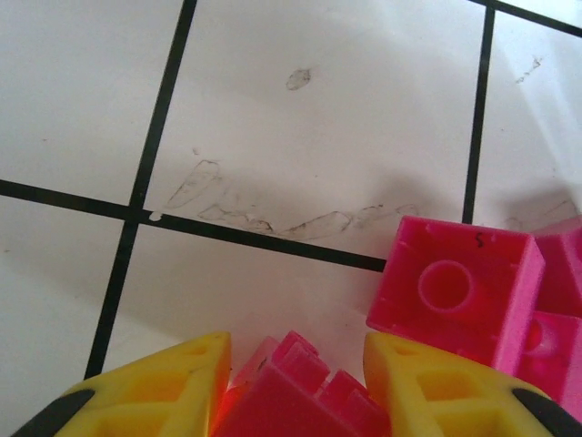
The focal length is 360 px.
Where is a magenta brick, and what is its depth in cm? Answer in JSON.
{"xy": [459, 286], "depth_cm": 8.1}
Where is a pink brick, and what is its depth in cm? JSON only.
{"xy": [289, 401], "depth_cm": 7.2}
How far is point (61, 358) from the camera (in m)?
0.09
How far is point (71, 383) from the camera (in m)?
0.09
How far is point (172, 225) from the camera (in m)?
0.10
